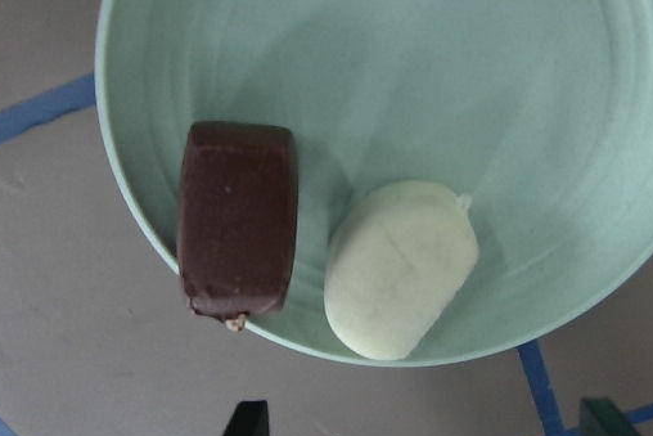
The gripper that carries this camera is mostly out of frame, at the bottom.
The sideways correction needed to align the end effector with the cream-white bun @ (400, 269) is 0.4 cm left.
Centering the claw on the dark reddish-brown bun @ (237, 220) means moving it 5.5 cm left and 5.1 cm up.
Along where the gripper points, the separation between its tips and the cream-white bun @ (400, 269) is 4.1 cm.
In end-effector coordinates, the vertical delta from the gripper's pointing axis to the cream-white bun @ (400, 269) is 3.3 cm up.
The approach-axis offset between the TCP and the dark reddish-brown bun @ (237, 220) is 2.7 cm.
